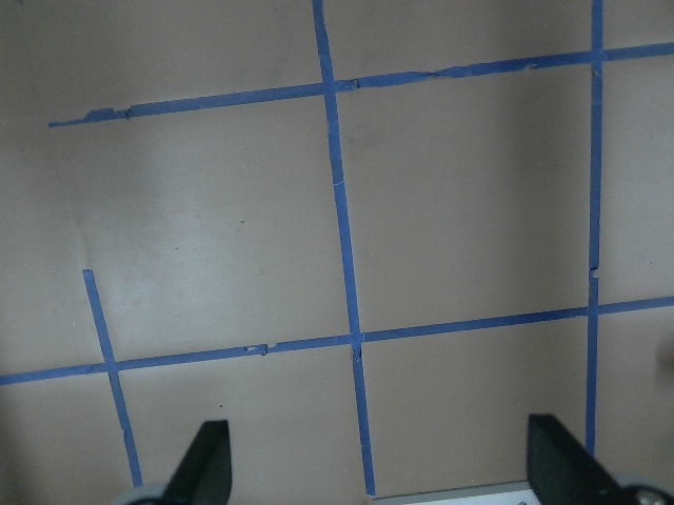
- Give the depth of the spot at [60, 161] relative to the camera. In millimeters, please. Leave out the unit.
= 436
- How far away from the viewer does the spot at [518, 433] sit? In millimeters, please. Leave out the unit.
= 520
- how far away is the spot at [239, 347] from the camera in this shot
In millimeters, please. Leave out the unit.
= 485
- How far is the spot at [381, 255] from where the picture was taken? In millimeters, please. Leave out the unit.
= 467
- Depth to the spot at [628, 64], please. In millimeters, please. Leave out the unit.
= 432
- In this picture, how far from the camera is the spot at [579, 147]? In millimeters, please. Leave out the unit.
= 449
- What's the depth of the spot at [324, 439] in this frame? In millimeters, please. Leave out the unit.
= 513
